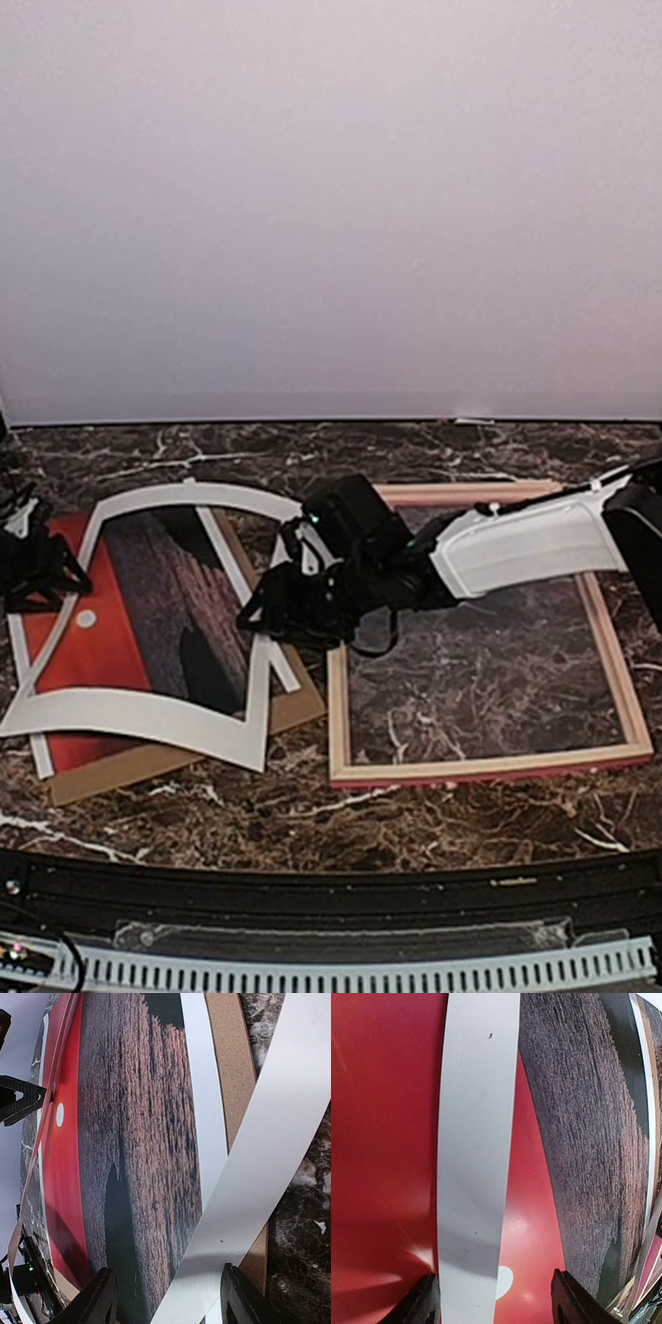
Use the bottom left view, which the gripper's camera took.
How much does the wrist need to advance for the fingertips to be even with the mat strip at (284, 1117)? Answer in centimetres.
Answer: About 1.8 cm
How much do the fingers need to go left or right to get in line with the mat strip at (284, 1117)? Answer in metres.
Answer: 0.044 m right
